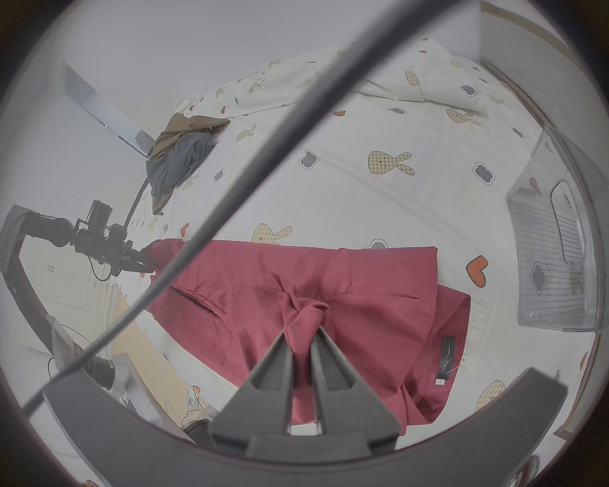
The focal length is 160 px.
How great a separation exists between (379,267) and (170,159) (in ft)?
2.387

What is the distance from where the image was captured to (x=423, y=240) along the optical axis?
19.4cm

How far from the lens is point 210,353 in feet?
0.754

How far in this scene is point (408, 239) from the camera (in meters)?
0.203

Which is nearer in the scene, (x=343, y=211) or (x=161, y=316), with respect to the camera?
(x=343, y=211)

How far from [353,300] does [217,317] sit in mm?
239

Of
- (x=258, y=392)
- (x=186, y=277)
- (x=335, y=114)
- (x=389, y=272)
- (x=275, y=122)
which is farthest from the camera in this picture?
(x=275, y=122)

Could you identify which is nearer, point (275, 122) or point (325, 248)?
point (325, 248)

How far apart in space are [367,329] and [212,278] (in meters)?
0.252

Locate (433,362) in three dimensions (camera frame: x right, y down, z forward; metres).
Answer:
(0.147, 0.135, 0.131)

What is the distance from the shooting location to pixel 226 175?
1.356 ft

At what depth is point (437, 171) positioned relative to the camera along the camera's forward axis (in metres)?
0.214

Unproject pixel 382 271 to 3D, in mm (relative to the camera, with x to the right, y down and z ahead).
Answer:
(80, 28, 156)

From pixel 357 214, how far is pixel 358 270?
10.7 cm

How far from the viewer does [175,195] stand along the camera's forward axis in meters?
0.512

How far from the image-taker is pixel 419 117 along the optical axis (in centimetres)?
25.9

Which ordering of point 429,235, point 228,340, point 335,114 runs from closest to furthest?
point 429,235 → point 228,340 → point 335,114

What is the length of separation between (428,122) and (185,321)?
0.657 m

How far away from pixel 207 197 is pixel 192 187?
133 mm

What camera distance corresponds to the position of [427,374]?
127 mm

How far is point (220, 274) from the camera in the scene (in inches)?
10.13

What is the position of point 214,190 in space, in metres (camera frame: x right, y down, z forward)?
(-0.249, -0.147, 0.411)
